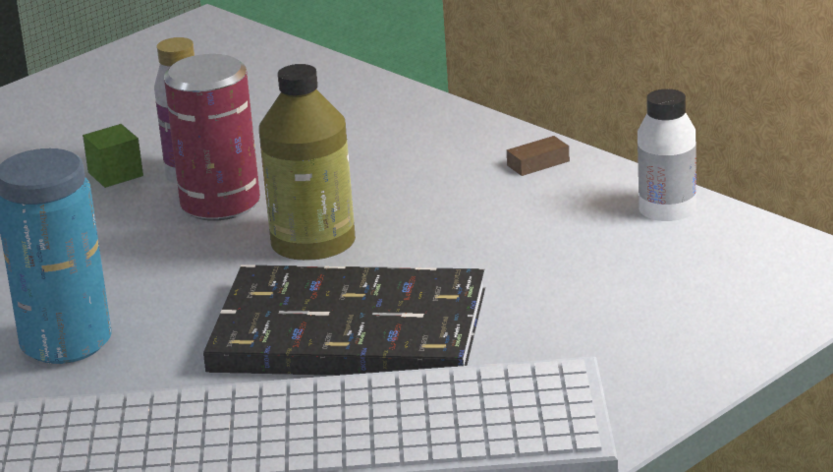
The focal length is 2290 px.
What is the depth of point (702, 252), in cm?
176.1
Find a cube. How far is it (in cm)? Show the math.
Position in the image: (113, 155)
Edges: (105, 128), (120, 182)
Size in the image = sqrt((120 - 105)^2 + (182 - 128)^2) = 56 px
True size: about 4.8 cm
Depth = focal length * true size / size in the image = 2290 * 4.8 / 56 = 196.3 cm
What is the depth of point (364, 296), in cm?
170.0
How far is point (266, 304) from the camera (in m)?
1.699
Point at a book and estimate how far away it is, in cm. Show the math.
Position in the image: (345, 320)
Edges: (218, 318), (477, 323)
Size in the image = sqrt((477 - 218)^2 + (323 - 318)^2) = 259 px
True size: about 19.1 cm
Depth = focal length * true size / size in the image = 2290 * 19.1 / 259 = 168.9 cm
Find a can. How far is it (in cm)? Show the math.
Position in the image: (212, 137)
Edges: (203, 54), (221, 219)
Size in the image = sqrt((221 - 203)^2 + (219 - 54)^2) = 166 px
True size: about 13.4 cm
Depth = focal length * true size / size in the image = 2290 * 13.4 / 166 = 184.9 cm
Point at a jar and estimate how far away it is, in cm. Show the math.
Position in the image: (52, 256)
Edges: (36, 150), (67, 362)
Size in the image = sqrt((67 - 36)^2 + (362 - 150)^2) = 214 px
True size: about 15.6 cm
Depth = focal length * true size / size in the image = 2290 * 15.6 / 214 = 166.9 cm
